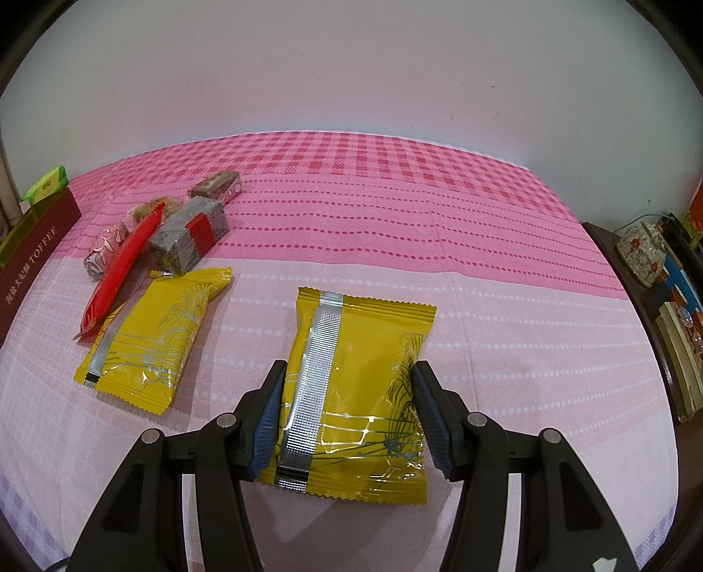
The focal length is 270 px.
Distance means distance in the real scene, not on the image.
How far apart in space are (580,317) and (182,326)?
0.269 meters

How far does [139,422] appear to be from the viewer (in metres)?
0.097

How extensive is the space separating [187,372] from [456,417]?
0.412 feet

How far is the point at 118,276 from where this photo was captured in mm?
121

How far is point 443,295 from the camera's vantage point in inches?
6.39

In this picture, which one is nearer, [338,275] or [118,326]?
[118,326]

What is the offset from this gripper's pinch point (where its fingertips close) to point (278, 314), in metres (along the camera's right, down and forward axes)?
(-0.041, -0.028, 0.017)

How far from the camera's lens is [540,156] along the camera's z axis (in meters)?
0.349

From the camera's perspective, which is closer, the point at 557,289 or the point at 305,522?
the point at 305,522

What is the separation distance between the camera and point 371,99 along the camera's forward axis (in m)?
0.322

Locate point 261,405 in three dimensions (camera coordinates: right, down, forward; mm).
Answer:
(-29, 35, 81)

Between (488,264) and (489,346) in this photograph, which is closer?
(489,346)

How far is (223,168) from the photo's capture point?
0.268m

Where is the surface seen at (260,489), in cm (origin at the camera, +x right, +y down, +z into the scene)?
(-3.8, 8.0, 8.9)

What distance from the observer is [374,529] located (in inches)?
3.18

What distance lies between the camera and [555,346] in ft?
0.462

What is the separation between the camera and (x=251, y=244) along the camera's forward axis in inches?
7.18

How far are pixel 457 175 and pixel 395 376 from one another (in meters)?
0.279

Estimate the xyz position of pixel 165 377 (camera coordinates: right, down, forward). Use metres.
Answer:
(-0.080, 0.034, 0.094)

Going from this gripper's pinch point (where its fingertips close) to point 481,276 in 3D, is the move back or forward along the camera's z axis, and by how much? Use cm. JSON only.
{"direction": "forward", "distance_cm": 4.7}

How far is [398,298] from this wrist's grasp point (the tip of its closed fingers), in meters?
0.054

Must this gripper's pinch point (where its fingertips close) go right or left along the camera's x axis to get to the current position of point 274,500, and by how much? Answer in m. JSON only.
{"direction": "left", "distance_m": 0.032}

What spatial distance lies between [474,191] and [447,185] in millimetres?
33

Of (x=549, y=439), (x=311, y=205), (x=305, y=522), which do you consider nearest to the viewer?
(x=549, y=439)

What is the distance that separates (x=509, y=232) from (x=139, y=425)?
311 mm

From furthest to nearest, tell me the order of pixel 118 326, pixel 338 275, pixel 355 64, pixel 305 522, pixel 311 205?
pixel 355 64, pixel 311 205, pixel 338 275, pixel 118 326, pixel 305 522

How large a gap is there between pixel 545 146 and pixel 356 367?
1.666 feet
